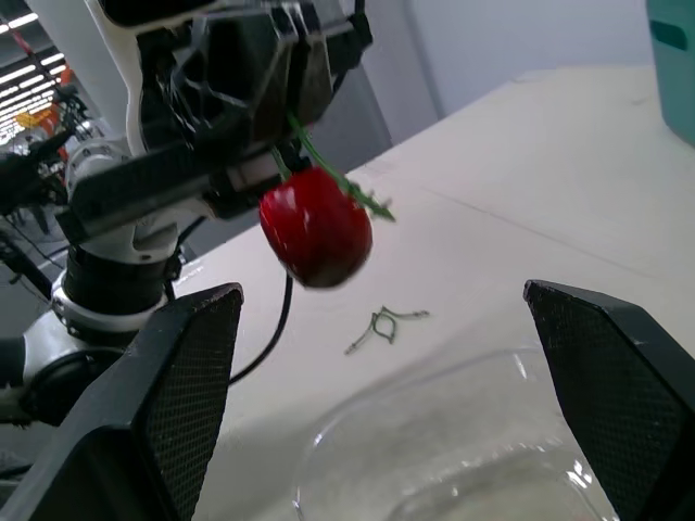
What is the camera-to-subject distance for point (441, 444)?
0.869ft

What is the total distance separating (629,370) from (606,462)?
19mm

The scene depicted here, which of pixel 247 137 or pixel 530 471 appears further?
pixel 530 471

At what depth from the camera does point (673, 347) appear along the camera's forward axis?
0.210ft

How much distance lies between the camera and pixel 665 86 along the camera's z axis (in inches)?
16.33

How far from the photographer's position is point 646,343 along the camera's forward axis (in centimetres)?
6.5

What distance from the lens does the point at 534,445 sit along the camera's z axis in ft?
0.791

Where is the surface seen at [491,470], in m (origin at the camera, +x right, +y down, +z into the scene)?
(0.082, 0.120, 0.243)

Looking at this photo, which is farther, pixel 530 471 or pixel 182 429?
pixel 530 471

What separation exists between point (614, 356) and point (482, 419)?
8.61 inches

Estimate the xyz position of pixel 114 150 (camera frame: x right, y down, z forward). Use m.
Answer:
(-0.123, -0.059, 0.221)

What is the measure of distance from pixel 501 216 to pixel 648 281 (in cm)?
16.9

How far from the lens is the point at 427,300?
1.273ft

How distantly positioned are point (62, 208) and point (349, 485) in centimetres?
23.2

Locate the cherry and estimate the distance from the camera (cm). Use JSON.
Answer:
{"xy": [314, 233], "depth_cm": 10.4}

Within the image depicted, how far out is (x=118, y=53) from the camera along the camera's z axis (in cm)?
13.9

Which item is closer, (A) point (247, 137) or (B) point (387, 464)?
(A) point (247, 137)

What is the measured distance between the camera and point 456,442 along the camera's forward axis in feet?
0.857
